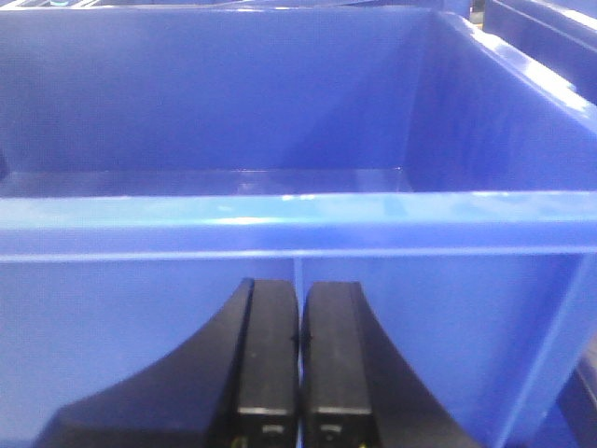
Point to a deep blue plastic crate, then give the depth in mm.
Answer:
[298,218], 142 mm

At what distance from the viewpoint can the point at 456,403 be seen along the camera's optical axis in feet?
0.733

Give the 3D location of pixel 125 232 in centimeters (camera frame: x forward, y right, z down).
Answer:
(14.2, -5.0, 0.9)

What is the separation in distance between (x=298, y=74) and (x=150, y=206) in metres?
0.358

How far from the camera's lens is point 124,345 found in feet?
0.627

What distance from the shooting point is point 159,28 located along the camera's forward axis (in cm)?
43.1

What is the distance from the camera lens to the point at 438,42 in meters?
0.415

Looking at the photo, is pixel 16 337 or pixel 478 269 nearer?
pixel 478 269

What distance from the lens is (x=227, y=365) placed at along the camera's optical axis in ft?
0.263

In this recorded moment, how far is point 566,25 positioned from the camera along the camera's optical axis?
14.31 inches

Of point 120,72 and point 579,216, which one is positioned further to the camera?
point 120,72

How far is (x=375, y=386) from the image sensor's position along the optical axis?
0.261ft

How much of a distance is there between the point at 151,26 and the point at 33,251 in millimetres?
339

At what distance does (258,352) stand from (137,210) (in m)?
0.074

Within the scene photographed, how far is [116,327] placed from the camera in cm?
18.5

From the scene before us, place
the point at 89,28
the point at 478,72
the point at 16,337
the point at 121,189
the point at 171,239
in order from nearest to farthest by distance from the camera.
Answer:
the point at 171,239 < the point at 16,337 < the point at 478,72 < the point at 89,28 < the point at 121,189

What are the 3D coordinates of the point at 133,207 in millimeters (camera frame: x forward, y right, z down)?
(149, -49, 1)

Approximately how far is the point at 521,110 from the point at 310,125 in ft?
0.773
